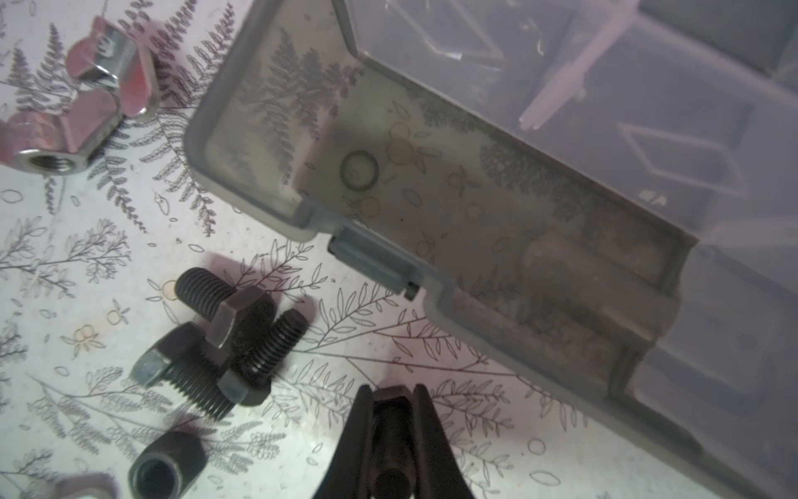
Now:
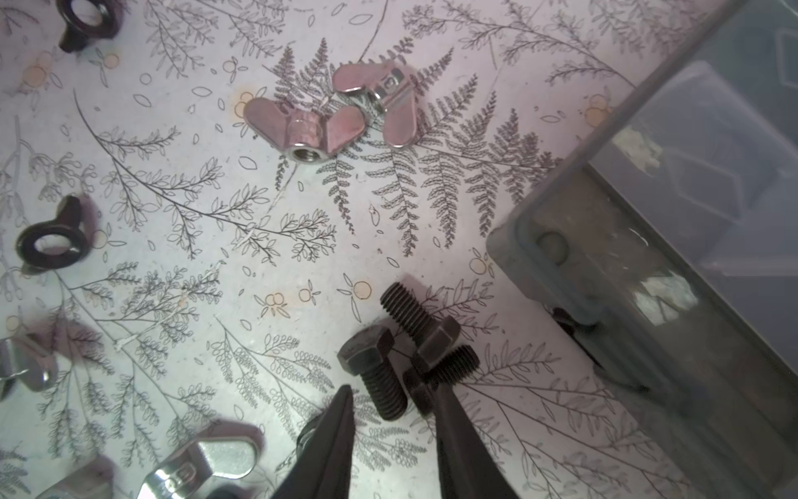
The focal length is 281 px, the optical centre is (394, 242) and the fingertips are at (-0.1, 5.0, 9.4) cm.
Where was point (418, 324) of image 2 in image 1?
[210, 307]
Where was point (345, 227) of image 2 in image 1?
[135, 228]
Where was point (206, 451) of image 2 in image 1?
out of view
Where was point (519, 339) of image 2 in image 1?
[352, 283]
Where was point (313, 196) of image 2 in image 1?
[92, 207]
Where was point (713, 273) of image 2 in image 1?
[529, 131]
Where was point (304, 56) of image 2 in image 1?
[36, 53]
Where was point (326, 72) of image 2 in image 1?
[64, 62]
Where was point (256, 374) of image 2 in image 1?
[88, 419]
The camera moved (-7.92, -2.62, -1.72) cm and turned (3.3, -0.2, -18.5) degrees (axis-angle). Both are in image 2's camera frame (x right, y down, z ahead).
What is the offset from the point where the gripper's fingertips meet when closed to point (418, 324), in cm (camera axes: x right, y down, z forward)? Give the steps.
Same point in image 1: (210, 307)
Lens distortion: small
Without the rotation = (210, 307) rotated by (-3.3, 0.2, 18.5) degrees = (196, 261)
Parallax in x = 196 - 418 = -222 px
Pixels from centre = 196 - 394 = -198 px
Depth = (focal length · move right - pixels from centre · move ahead) / parallax = (281 · (-7.92) - (-198) · (-1.72)) / (-222) = (-2225.52 - 340.56) / (-222) = -2566.08 / (-222) = 11.6 cm
Right of the camera ≈ 1.0 cm
Down from the camera ≈ 3.2 cm
Offset = (right, down, depth) - fingertips = (1.0, 3.2, 11.6) - (-0.1, 5.0, 9.4) = (1.1, -1.8, 2.2) cm
Would the fingertips close on that exact spot? no
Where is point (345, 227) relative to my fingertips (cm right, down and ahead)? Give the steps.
Same point in image 1: (135, 228)
Lens distortion: small
Without the rotation = (135, 228) rotated by (-3.3, 0.2, 18.5) degrees = (154, 164)
Parallax in x = 154 - 345 = -191 px
Pixels from centre = 154 - 394 = -240 px
Depth = (focal length · move right - pixels from centre · move ahead) / parallax = (281 · (-7.92) - (-240) · (-1.72)) / (-191) = (-2225.52 - 412.8) / (-191) = -2638.32 / (-191) = 13.8 cm
Right of the camera = (x - centre x) · depth / focal length = (345 - 394) · 13.8 / 281 = -2.4 cm
Down from the camera = (y - centre y) · depth / focal length = (227 - 242) · 13.8 / 281 = -0.7 cm
Offset = (right, down, depth) - fingertips = (-2.4, -0.7, 13.8) - (-0.1, 5.0, 9.4) = (-2.3, -5.7, 4.4) cm
Would the fingertips close on that exact spot? no
